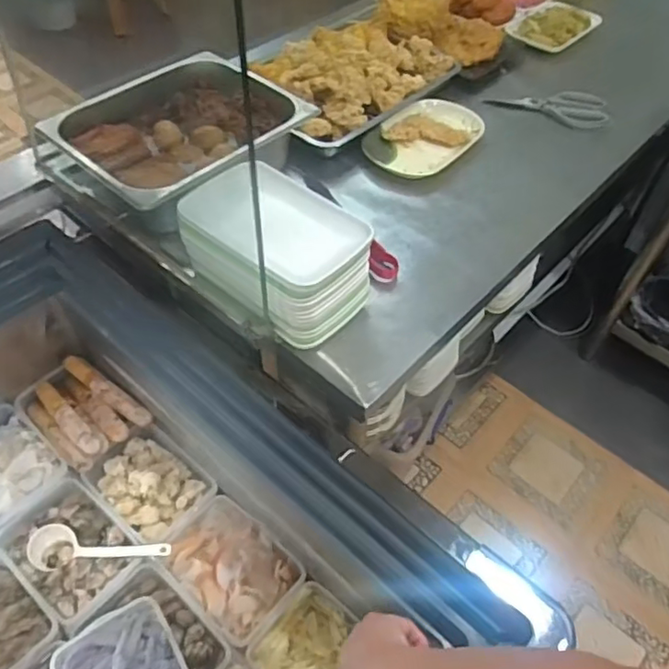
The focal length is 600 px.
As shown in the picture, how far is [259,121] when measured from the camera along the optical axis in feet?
3.081

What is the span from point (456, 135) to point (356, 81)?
0.186 metres

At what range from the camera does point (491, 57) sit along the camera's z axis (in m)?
1.138

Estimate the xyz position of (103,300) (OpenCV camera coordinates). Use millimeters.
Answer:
(-328, -49, 846)

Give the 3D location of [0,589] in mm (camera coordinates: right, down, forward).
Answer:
(-420, 321, 749)

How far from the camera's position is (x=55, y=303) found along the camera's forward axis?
898 millimetres

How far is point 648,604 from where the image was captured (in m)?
1.259

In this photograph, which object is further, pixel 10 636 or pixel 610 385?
pixel 610 385

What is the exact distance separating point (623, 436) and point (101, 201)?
1.480 meters

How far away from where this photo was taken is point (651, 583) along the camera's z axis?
4.196ft

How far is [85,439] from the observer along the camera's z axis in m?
0.846

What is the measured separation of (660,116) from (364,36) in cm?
57.5

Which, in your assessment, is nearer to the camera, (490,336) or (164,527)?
(164,527)

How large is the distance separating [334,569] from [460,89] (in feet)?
2.740

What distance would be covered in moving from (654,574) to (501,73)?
3.573 ft

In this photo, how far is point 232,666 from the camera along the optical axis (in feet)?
2.374

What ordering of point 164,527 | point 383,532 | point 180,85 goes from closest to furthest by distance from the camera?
point 383,532 < point 164,527 < point 180,85

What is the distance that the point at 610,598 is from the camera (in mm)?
1277

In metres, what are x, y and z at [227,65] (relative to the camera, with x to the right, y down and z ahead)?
(-0.181, -0.454, 1.007)

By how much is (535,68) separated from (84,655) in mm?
1223

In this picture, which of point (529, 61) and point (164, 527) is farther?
point (529, 61)

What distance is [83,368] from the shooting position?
0.962 meters

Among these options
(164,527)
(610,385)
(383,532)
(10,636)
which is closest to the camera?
(383,532)
